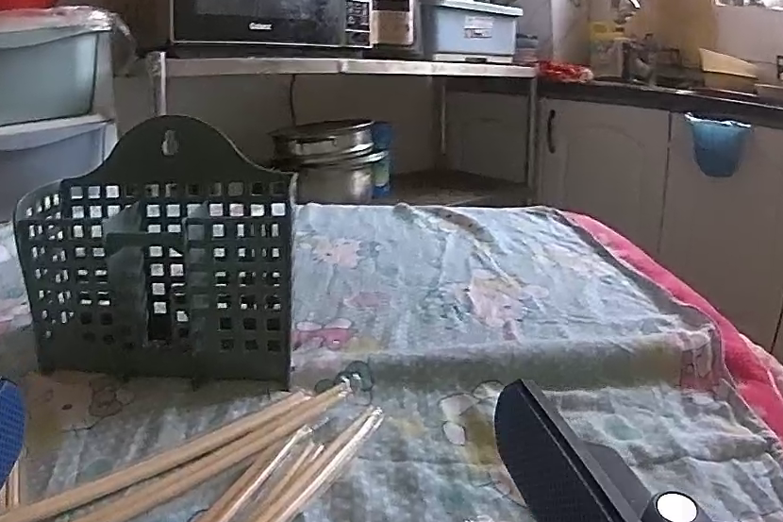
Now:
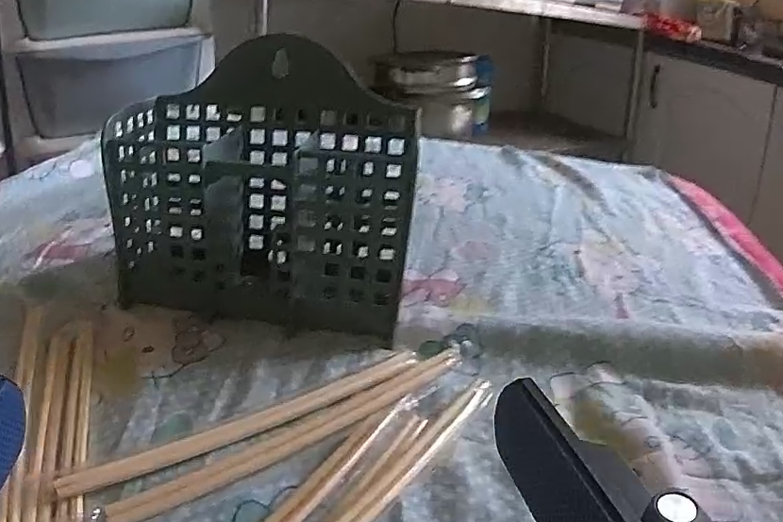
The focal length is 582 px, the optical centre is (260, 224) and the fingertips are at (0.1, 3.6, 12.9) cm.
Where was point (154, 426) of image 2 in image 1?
[77, 470]
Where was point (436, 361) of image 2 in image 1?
[327, 395]
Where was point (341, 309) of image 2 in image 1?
[239, 358]
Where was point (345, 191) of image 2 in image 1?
[232, 251]
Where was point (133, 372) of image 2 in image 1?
[55, 427]
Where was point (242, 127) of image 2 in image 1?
[139, 203]
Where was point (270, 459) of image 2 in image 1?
[182, 487]
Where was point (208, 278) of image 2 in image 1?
[117, 341]
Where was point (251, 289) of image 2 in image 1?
[158, 350]
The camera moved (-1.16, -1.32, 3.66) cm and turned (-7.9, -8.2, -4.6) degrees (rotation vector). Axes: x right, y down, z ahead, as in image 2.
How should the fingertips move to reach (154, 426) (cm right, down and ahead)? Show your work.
Match in image 1: (77, 470)
Lens distortion: too large to triangulate
Estimated depth ≈ 25.2 cm
Right of the camera ≈ -4.9 cm
Down from the camera ≈ 9.3 cm
Offset = (right, down, depth) - fingertips = (-4.9, 9.3, 25.2) - (0.1, 3.6, 12.9) = (-5.0, 5.7, 12.3) cm
Is that point where the fingertips would close? no
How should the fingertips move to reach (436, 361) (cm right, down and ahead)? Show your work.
Match in image 1: (327, 395)
Lens distortion: small
With the camera's turn undone = (327, 395) rotated by (7.9, 8.2, 4.6) degrees = (399, 322)
Disparity in y = 322 - 361 = -39 px
Pixels from centre = 322 - 224 = 98 px
Depth = (focal length × move down - pixels from centre × move ahead) / disparity = (582 × (-1.32) - 98 × 3.66) / (-39) = (-768.24 - 358.68) / (-39) = -1126.92 / (-39) = 28.9 cm
Right of the camera ≈ 9.2 cm
Down from the camera ≈ 7.2 cm
Offset = (right, down, depth) - fingertips = (9.2, 7.2, 28.9) - (0.1, 3.6, 12.9) = (9.1, 3.6, 16.0) cm
Is that point where the fingertips would close? no
